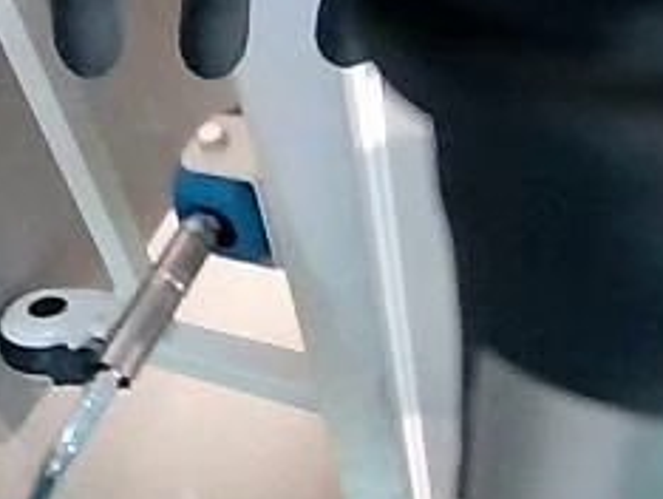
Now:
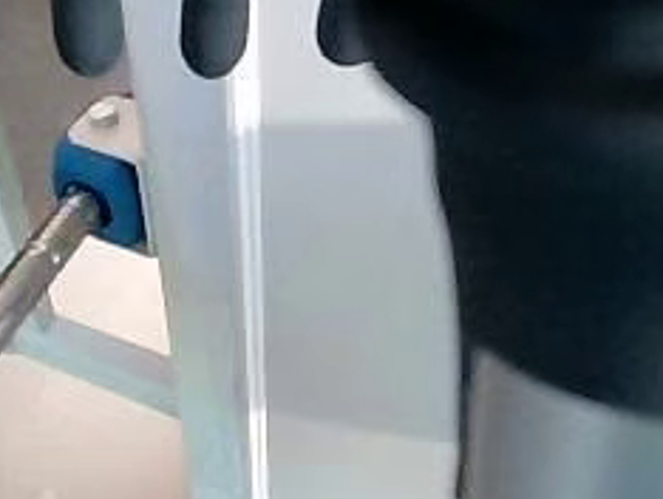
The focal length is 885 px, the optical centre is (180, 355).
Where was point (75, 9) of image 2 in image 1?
on the gripper
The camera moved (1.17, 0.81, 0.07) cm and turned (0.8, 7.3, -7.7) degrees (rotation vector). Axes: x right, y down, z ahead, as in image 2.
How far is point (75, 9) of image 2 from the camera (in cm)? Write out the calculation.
Match in image 1: it moves with the camera, so can't triangulate
Depth: about 18.6 cm
